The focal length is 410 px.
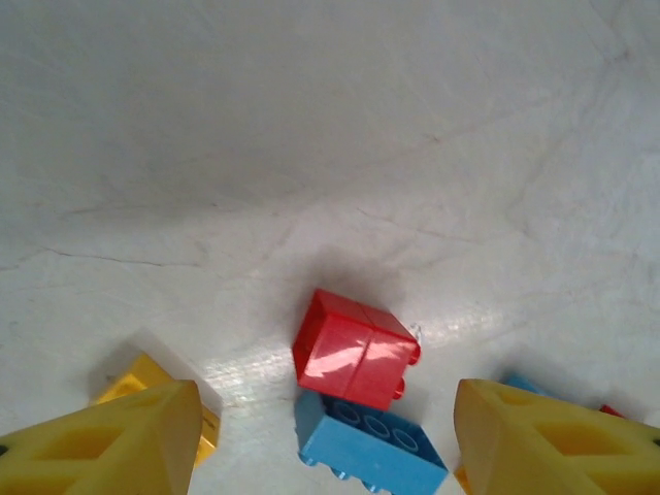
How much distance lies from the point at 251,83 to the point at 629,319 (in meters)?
0.219

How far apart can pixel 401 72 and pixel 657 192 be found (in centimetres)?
14.2

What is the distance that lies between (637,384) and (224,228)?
232mm

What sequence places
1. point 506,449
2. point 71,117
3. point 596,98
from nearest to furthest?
point 506,449
point 71,117
point 596,98

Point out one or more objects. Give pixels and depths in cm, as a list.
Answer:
- red brick (356, 348): 15.3 cm
- blue brick (371, 449): 16.3 cm

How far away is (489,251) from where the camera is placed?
188mm

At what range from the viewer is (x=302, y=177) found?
0.169 metres

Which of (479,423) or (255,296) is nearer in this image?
(479,423)

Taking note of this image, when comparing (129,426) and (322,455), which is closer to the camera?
(129,426)

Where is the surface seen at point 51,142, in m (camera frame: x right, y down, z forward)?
(-0.104, -0.040, 0.152)

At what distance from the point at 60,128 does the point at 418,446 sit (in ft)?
0.659

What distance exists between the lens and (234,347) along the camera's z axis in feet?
0.585

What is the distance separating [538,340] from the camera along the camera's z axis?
0.202 m

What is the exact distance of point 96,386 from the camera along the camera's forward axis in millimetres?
172

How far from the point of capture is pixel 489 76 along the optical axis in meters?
0.173

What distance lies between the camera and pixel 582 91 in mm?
181

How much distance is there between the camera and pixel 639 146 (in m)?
0.190

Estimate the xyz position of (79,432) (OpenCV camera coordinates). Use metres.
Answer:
(-0.042, 0.032, 0.070)
